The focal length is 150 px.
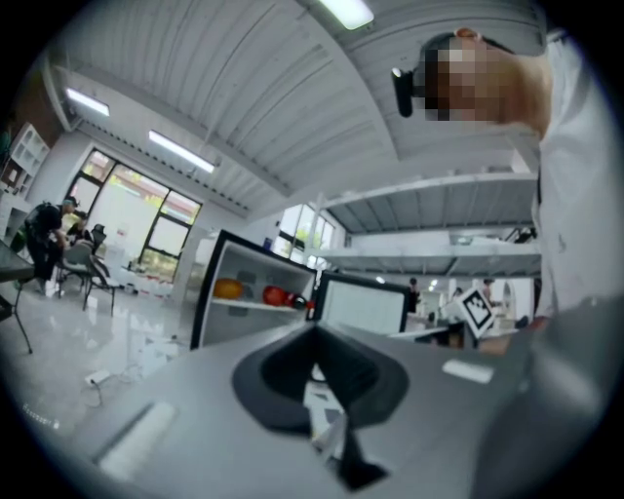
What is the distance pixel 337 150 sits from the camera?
67.34 inches

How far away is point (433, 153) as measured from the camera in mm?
1185

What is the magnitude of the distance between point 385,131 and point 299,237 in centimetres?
388.3

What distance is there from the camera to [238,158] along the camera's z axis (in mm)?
1943

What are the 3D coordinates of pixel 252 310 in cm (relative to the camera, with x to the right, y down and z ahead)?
(-26.8, 26.8, 59.1)

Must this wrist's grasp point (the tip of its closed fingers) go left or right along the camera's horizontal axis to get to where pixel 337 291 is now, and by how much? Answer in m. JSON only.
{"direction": "right", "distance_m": 0.089}

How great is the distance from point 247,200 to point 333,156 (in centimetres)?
254.3

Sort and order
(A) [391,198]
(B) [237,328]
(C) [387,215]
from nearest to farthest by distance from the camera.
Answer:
(B) [237,328] < (A) [391,198] < (C) [387,215]

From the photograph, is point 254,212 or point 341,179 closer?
point 341,179

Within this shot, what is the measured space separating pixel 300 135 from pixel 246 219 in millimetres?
3018

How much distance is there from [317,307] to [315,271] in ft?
0.48

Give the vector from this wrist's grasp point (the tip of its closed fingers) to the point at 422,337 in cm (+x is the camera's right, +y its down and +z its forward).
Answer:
(13.1, 5.9, 3.5)

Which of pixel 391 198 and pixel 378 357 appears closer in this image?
pixel 378 357

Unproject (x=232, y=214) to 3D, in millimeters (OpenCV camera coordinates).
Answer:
(-2208, -947, 3678)

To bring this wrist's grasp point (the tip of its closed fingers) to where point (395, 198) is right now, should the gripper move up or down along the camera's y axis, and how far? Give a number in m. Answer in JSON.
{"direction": "up", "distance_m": 0.414}

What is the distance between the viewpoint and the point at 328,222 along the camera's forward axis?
5138mm

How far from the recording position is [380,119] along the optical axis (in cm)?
101.8

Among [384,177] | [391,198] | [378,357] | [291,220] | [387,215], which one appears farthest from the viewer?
[291,220]

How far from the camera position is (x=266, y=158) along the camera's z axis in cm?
205.4

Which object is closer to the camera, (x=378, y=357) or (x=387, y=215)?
(x=378, y=357)

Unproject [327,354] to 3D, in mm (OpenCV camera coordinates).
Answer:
(10, 74, 90)

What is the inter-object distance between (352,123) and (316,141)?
52.0cm

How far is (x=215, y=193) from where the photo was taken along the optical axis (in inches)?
128.91

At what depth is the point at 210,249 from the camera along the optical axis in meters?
0.34

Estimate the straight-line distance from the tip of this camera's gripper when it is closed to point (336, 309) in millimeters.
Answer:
480

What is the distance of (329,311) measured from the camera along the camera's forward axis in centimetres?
54.3

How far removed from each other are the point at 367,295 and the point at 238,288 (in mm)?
475
